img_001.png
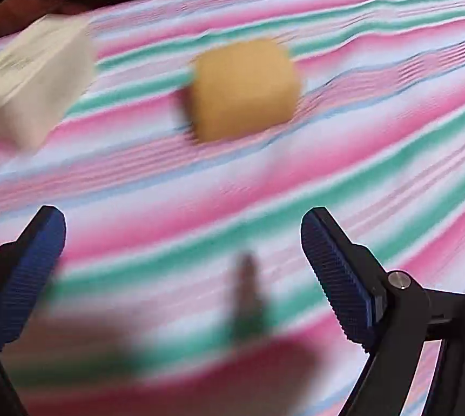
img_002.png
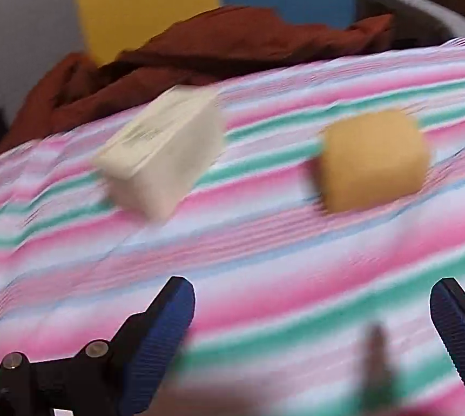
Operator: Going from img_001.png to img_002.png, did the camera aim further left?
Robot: Yes
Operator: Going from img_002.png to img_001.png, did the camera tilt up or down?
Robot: Down
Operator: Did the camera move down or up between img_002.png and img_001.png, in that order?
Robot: Down
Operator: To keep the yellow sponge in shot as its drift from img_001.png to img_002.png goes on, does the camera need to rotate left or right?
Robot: Right
